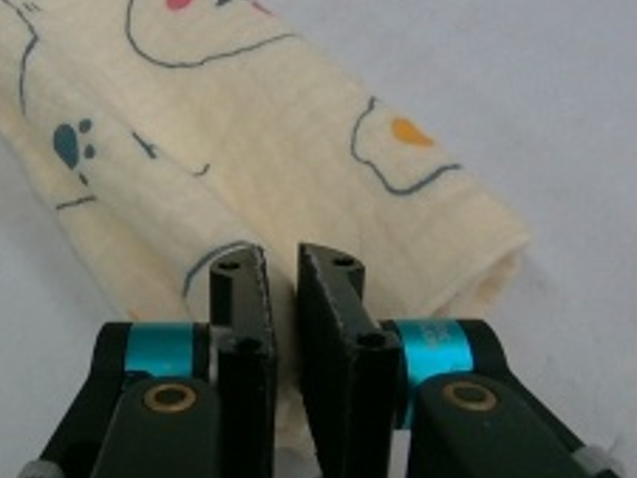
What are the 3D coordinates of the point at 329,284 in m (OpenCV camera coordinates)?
(0.001, 0.007, 0.090)

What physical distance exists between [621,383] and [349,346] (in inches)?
2.51

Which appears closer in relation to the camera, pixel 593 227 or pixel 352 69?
pixel 593 227

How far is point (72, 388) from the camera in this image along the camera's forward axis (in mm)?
122

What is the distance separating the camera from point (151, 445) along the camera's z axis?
0.058m

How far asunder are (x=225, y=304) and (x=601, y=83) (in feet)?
0.352

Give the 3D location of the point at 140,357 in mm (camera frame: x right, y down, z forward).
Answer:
(-24, 16, 78)

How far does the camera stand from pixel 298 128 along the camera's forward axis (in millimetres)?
132

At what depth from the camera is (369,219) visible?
117 mm

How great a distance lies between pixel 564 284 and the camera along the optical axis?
0.127 meters

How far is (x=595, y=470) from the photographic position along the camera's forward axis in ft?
0.211

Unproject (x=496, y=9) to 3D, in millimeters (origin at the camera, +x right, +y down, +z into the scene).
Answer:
(44, -58, 169)

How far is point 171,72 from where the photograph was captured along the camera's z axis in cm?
16.1

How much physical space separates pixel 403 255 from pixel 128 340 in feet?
0.168

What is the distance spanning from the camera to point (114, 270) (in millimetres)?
123

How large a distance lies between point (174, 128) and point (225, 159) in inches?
0.89

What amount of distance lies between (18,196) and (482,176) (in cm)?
11.4

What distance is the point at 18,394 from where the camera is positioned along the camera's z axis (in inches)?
4.82

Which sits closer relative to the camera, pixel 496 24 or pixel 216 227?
pixel 216 227

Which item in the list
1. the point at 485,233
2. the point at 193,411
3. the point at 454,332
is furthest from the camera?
the point at 485,233

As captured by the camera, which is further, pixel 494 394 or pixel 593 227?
pixel 593 227

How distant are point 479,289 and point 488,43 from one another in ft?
0.264

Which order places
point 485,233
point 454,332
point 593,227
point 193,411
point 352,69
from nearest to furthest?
1. point 193,411
2. point 454,332
3. point 485,233
4. point 593,227
5. point 352,69
